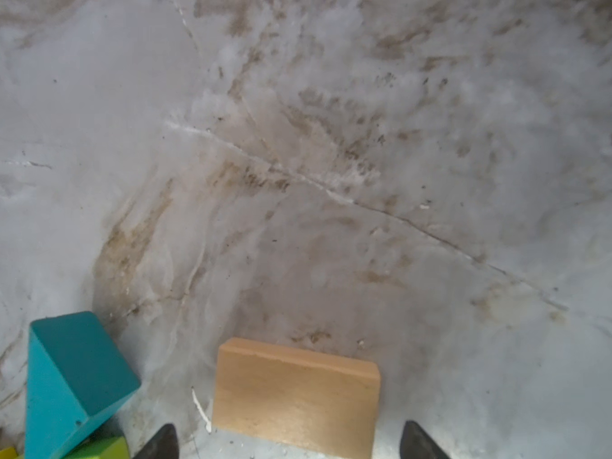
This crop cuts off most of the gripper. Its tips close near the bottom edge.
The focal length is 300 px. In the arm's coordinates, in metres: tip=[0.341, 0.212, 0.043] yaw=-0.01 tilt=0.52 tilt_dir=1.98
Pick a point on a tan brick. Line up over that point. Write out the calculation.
Tan brick: pixel (296, 401)
Spot straight below the gripper: (300, 420)
Offset right in the image ≈ -0.001 m
Offset up in the image ≈ 0.007 m
Image right, in the arm's axes = (cos(yaw), sin(yaw)) = (cos(-0.01), sin(-0.01)) = (1.000, -0.010)
Image up, in the arm's axes = (-sin(yaw), cos(yaw)) = (0.010, 1.000)
Move = offset right * image right + offset up * image up = -0.001 * (1.000, -0.010) + 0.007 * (0.010, 1.000) = (-0.001, 0.007) m
Goal = tip + move = (0.341, 0.212) + (-0.001, 0.007) = (0.340, 0.219) m
Length of the move = sqrt((-0.001)^2 + 0.007^2) = 0.007 m
Lined up to begin with (within 0.02 m)? 0.007 < 0.02, so yes
